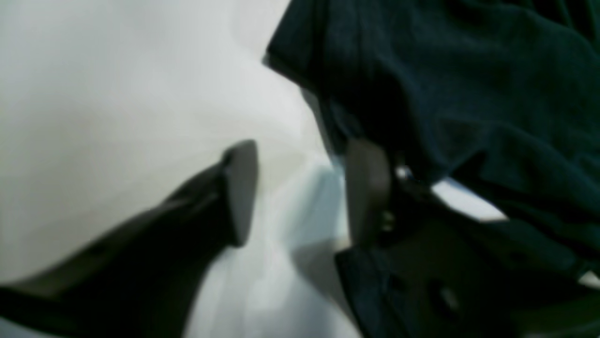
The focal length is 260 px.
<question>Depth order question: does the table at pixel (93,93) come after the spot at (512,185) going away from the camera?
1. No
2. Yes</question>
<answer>1.</answer>
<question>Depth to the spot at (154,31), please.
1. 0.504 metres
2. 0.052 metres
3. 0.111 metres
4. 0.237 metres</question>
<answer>3.</answer>
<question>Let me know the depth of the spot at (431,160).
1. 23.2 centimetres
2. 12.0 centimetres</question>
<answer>2.</answer>
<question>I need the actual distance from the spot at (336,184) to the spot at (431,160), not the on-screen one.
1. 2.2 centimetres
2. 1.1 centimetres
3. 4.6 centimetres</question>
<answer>3.</answer>
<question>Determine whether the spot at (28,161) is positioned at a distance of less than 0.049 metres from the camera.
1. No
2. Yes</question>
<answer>1.</answer>
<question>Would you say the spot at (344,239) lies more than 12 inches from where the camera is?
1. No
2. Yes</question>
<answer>1.</answer>
